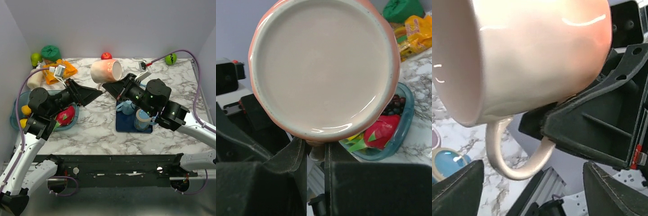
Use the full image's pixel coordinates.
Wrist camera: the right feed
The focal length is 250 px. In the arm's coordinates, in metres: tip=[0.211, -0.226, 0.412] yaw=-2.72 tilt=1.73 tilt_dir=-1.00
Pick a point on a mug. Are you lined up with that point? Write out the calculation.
Mug: at (522, 41)
Spot straight below the gripper: (525, 170)
Error right in the picture ≈ -0.054 m
Error up in the picture ≈ -0.002 m
Picture right, in the arm's axes = (cos(yaw), sin(yaw)) = (cos(-2.72), sin(-2.72)) = (-0.912, -0.409)
Picture up, in the arm's axes = (-sin(yaw), cos(yaw)) = (0.409, -0.912)
Move = error right * picture right + error up * picture up = -0.054 * (-0.912, -0.409) + (-0.002) * (0.409, -0.912) = (0.048, 0.024) m
Goal = tip + move = (0.211, -0.226) + (0.048, 0.024) = (0.259, -0.202) m
Length of the move = sqrt(0.048^2 + 0.024^2) = 0.054 m
Lined up (within 0.02 m)? 0.054 >= 0.02, so no
